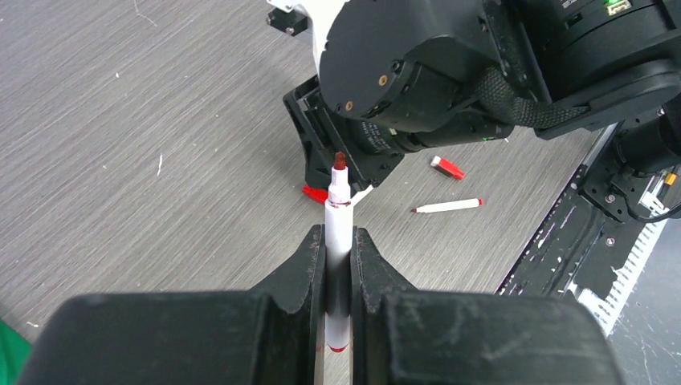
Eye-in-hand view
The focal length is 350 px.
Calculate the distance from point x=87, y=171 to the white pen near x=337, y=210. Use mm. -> Roughly 370 millimetres.
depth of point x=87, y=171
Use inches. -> Roughly 14.3 inches.
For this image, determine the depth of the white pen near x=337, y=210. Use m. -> Roughly 0.108 metres.
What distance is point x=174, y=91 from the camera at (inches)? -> Roughly 15.8 inches.
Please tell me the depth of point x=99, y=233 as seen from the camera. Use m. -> Roughly 0.349 metres.
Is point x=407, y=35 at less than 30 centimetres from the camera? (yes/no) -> Yes.
